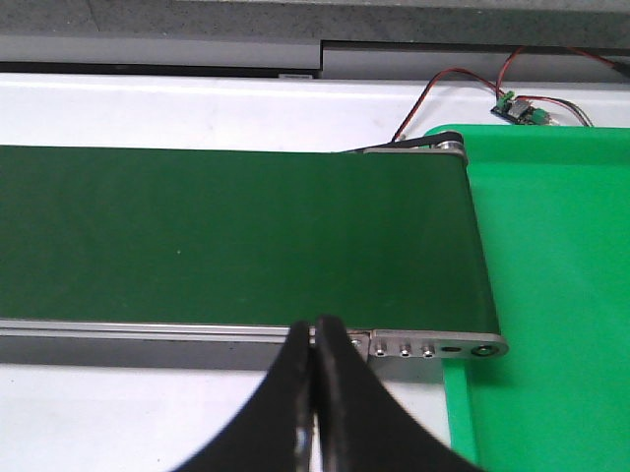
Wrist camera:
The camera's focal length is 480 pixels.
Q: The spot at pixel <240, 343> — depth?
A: 29.7 centimeters
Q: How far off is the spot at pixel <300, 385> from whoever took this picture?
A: 8.3 centimeters
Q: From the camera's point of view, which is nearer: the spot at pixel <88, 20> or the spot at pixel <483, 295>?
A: the spot at pixel <483, 295>
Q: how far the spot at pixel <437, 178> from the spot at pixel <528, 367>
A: 14.6 centimeters
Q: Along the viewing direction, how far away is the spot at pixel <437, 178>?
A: 35.9 centimeters
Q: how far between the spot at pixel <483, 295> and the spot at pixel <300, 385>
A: 24.2 centimeters
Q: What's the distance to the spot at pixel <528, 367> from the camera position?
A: 33.6 centimeters
